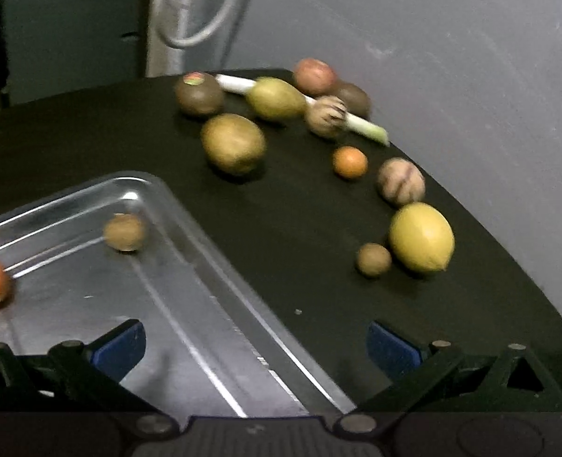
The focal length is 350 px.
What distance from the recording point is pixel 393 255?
0.303 metres

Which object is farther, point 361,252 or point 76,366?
point 361,252

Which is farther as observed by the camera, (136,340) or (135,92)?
(135,92)

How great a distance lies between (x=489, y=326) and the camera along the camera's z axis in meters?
0.275

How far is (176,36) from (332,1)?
36.8cm

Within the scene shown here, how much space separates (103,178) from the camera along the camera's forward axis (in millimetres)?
259

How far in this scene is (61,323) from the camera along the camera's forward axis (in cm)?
18.3

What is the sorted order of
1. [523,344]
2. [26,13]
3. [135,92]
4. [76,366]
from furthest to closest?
[26,13], [135,92], [523,344], [76,366]

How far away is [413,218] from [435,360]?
0.639 feet

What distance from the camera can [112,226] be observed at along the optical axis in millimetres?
219

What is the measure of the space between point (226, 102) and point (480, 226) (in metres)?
0.358

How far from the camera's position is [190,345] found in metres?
0.201

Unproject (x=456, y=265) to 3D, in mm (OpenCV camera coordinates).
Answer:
(177, 36, 318)

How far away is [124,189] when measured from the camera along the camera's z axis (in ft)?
0.877

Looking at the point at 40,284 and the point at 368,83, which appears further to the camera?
the point at 368,83

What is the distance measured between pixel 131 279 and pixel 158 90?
29.2cm

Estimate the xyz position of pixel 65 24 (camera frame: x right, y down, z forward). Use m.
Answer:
(-0.604, -0.596, 0.726)

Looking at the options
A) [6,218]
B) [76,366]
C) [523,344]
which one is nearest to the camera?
[76,366]

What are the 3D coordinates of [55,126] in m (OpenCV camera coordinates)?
(-0.247, -0.115, 0.314)

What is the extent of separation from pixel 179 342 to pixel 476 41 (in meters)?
0.430

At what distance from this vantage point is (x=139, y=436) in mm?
52

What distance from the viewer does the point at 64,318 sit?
0.186 m

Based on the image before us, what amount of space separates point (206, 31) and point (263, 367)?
2.063ft
